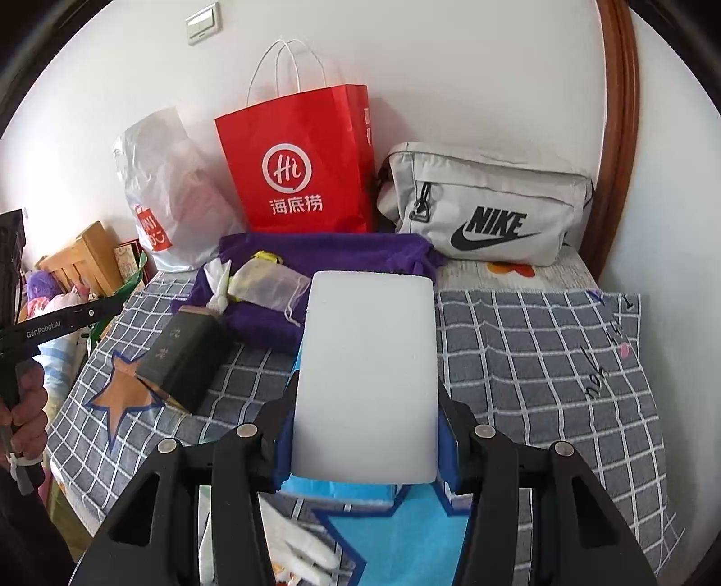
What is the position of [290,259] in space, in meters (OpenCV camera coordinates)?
(-0.128, -0.081, 0.455)

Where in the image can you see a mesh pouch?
[270,282]

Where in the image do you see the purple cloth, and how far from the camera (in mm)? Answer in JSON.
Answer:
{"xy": [325, 252], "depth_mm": 454}

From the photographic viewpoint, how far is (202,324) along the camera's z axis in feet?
0.953

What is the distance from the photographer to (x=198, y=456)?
0.065 metres

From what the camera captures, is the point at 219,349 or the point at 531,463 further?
the point at 219,349

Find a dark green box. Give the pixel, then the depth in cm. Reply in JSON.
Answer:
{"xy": [185, 355], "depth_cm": 26.0}

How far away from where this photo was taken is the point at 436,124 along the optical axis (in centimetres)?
40.6

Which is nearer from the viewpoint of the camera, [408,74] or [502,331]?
[502,331]

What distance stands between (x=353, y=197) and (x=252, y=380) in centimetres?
30.3

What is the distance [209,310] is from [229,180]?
0.366 meters

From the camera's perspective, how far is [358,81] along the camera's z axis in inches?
14.50

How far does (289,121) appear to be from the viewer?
0.329 meters

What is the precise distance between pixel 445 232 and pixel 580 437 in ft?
1.093

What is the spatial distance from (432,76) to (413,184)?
0.217 metres

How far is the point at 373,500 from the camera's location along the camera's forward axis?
157mm

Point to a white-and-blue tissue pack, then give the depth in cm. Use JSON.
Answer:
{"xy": [367, 374], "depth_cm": 9.5}

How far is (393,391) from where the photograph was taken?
0.305 feet

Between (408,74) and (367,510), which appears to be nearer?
(367,510)

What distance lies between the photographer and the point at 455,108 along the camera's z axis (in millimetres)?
380

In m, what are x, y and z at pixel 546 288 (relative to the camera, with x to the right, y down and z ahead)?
(0.276, -0.029, 0.361)

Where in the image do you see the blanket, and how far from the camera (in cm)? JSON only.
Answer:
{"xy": [540, 360], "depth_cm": 27.8}
